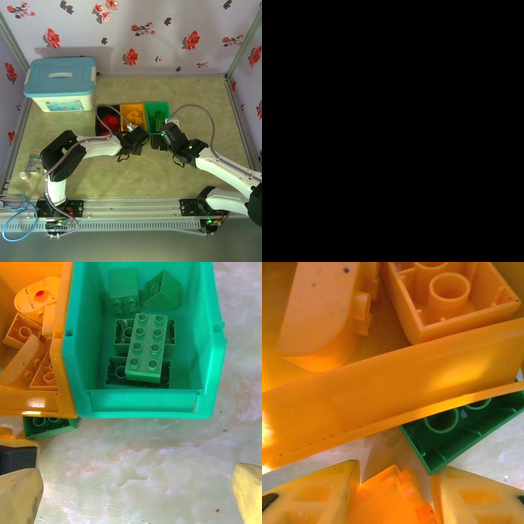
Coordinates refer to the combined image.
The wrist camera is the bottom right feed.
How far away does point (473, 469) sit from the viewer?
0.332ft

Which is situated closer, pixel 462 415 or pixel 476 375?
pixel 476 375

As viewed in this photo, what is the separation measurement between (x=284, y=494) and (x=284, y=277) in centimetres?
9.2

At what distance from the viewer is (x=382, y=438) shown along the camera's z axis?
100 millimetres

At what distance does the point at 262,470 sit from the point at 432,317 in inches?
2.93

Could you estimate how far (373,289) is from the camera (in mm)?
82

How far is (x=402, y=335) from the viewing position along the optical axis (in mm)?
95

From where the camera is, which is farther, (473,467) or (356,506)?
(473,467)

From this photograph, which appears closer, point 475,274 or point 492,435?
point 475,274

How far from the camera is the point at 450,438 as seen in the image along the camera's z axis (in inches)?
3.60

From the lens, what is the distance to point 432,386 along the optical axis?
0.062 meters

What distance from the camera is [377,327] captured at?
9.6cm

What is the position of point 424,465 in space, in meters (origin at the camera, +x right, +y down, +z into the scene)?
(0.012, 0.027, 0.079)

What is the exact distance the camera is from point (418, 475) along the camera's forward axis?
10.0cm

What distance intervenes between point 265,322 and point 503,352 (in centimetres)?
9.8

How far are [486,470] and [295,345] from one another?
9.7cm

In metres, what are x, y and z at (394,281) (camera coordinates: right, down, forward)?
(0.000, -0.039, 0.074)

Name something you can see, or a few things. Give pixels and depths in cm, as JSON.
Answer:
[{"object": "orange lego", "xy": [387, 501], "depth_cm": 7.2}]
